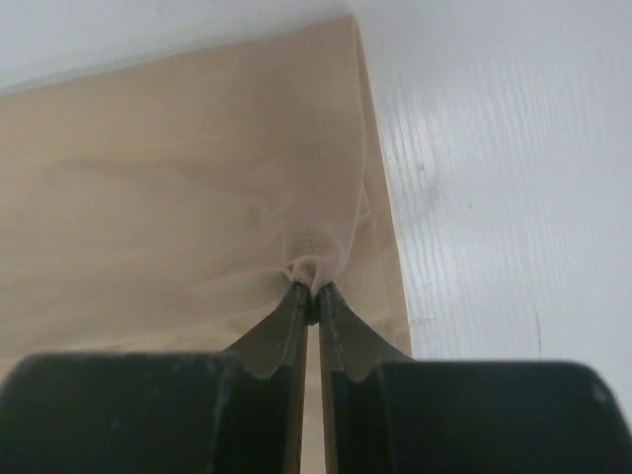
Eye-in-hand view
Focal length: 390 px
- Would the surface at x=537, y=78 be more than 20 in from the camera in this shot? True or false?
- false
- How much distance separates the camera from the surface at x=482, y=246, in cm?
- ~21.7 cm
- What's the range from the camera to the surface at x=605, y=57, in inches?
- ~7.3 in
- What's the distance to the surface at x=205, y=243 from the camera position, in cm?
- ~22.1 cm
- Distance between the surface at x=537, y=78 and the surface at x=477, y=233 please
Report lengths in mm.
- ~83 mm
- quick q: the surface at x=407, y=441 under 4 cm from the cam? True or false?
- true
